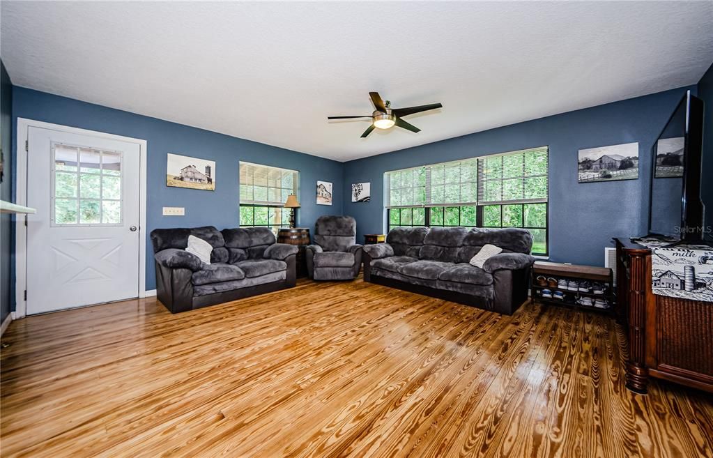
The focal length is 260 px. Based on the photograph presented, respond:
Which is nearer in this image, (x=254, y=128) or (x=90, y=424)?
(x=90, y=424)

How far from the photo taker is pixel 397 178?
5.76 meters

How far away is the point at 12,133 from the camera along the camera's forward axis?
9.64 feet

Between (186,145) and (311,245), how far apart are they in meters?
2.63

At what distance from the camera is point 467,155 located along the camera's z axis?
4625 mm

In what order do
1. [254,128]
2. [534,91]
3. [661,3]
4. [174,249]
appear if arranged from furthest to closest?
1. [254,128]
2. [174,249]
3. [534,91]
4. [661,3]

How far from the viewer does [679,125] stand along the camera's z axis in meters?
2.13

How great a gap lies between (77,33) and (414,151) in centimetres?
473

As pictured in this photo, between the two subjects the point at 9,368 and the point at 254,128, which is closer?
the point at 9,368

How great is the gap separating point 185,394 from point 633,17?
4087 millimetres

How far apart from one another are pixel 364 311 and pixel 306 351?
1.11 meters

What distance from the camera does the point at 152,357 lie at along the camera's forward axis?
2092 mm

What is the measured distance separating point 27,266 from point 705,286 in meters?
6.00

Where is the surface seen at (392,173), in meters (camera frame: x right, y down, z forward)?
(0.81, -1.24, 5.84)

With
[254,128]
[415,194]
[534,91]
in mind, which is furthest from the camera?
[415,194]

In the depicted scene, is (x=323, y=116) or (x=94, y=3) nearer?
(x=94, y=3)

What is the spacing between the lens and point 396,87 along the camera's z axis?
2.98 m

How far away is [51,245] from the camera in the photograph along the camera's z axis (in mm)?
3146

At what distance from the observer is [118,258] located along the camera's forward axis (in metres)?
3.59

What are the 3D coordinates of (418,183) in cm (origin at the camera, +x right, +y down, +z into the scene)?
(127, -93, 539)

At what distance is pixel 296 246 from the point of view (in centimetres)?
443

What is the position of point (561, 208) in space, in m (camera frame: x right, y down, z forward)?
(2.91, -0.29, 3.73)

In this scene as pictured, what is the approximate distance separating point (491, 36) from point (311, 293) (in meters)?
3.61
